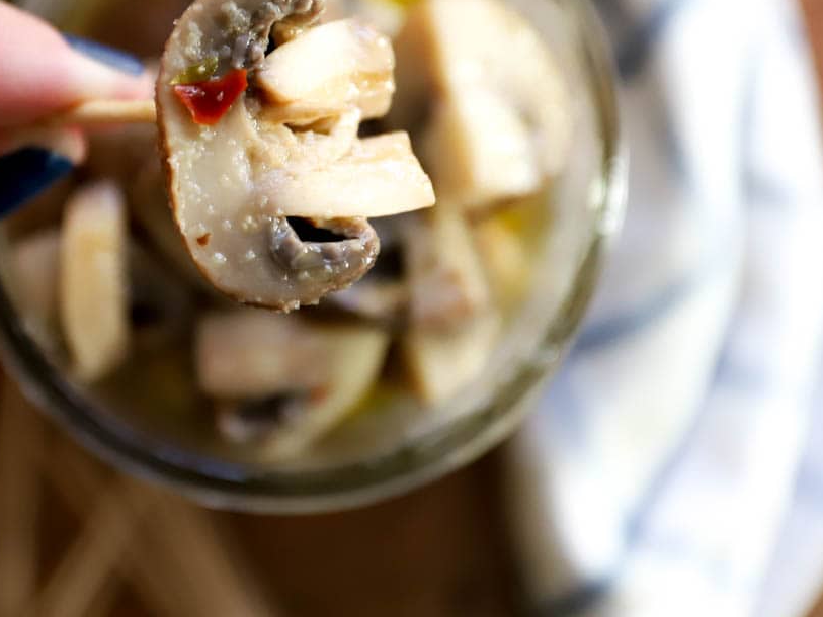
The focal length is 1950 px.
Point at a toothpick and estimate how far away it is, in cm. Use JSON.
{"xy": [105, 113], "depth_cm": 22.9}
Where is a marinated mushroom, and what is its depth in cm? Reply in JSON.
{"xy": [265, 159], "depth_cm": 19.7}
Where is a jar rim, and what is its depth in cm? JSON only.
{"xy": [461, 426], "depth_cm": 27.1}
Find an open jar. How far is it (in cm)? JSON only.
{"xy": [373, 344], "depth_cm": 26.5}
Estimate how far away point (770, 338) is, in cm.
30.8
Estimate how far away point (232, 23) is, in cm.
19.2
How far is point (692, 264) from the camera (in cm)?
30.3
